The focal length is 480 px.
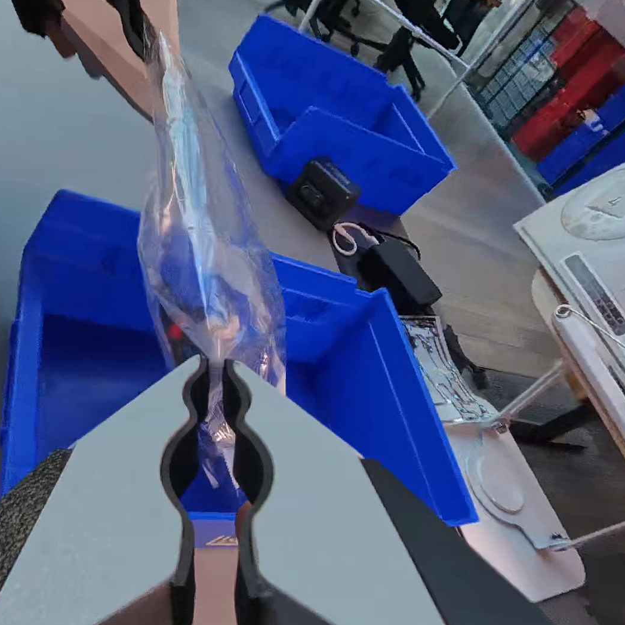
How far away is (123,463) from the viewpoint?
0.083 m

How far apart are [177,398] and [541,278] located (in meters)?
0.480

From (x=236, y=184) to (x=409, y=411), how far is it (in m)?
0.265

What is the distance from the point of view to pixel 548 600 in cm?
47.3

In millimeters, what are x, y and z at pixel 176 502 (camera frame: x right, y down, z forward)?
(-25, 34, 79)

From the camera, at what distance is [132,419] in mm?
97

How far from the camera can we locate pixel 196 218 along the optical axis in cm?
16.1

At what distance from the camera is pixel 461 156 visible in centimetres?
411.0

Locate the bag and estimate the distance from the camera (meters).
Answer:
(200, 237), 0.157 meters

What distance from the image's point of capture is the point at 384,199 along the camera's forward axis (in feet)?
2.664

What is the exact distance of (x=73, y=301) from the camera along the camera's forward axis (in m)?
0.350

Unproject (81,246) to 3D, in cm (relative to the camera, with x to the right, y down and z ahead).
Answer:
(-16.3, -4.5, 32.5)

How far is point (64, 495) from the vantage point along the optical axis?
0.074 metres
